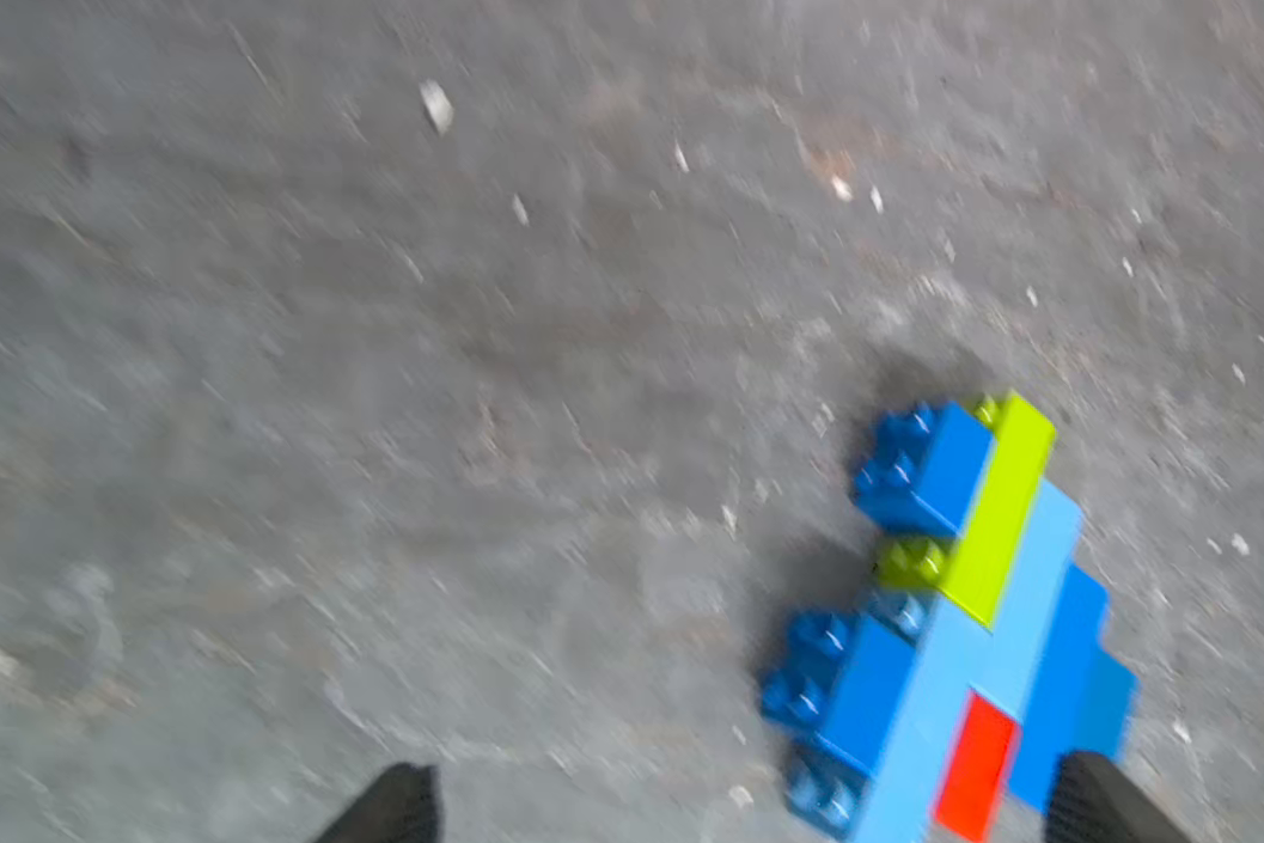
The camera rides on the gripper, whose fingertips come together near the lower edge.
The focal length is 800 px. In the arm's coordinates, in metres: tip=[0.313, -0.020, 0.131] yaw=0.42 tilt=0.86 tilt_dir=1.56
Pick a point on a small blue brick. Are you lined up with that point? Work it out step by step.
Small blue brick: pixel (915, 483)
Where the gripper would land if lowered vertically: (527, 714)
Offset right in the picture ≈ 0.095 m
Offset up in the picture ≈ 0.054 m
Picture right, in the arm's axes = (cos(yaw), sin(yaw)) = (cos(0.42), sin(0.42)) = (0.913, 0.408)
Picture up, in the arm's axes = (-sin(yaw), cos(yaw)) = (-0.408, 0.913)
Move = offset right × picture right + offset up × picture up = 0.095 × (0.913, 0.408) + 0.054 × (-0.408, 0.913) = (0.065, 0.088) m
New position = tip + move = (0.313, -0.020) + (0.065, 0.088) = (0.378, 0.068) m
Length of the move = √(0.065² + 0.088²) = 0.109 m
Lined up (within 0.02 m)? 0.109 ≥ 0.02, so no
